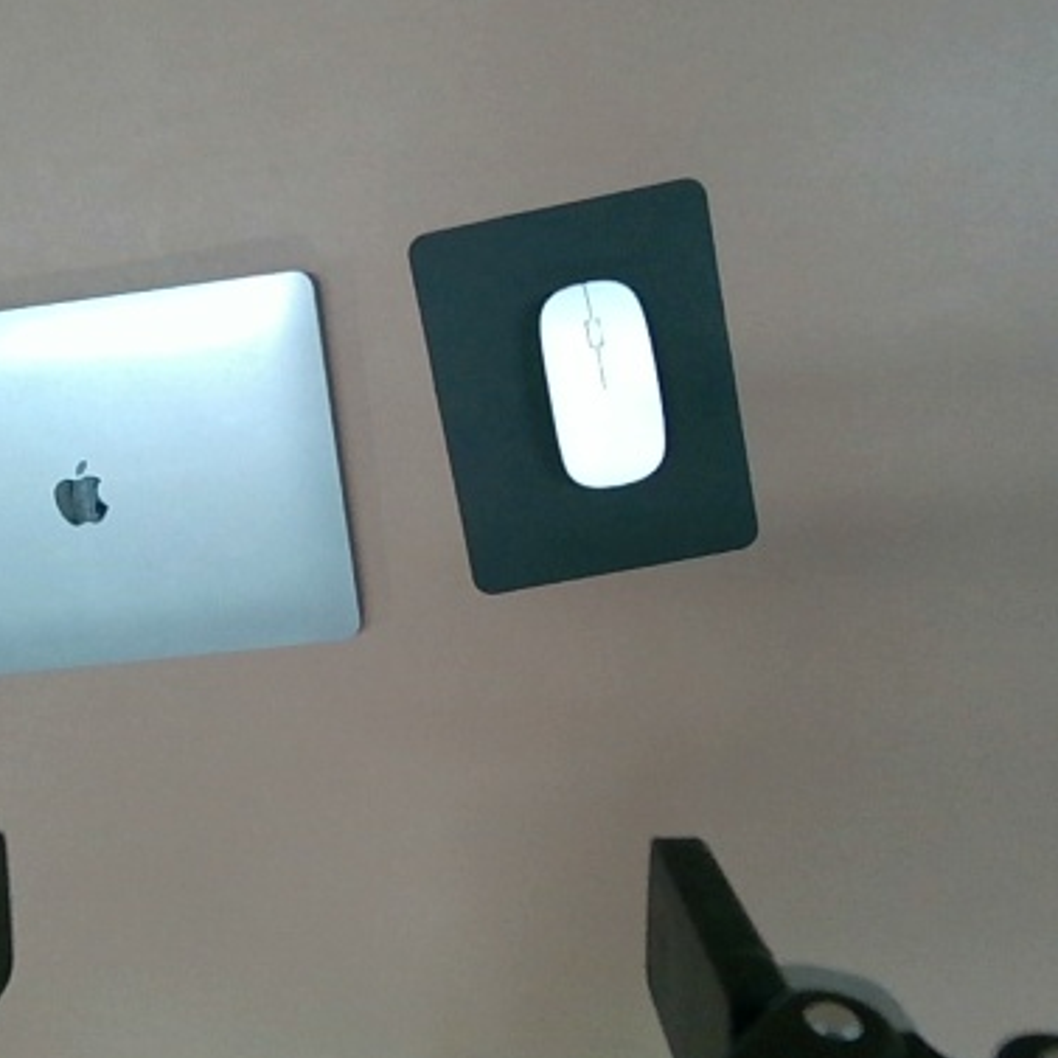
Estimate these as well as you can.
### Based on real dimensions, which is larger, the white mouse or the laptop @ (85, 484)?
laptop

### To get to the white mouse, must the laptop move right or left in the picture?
right

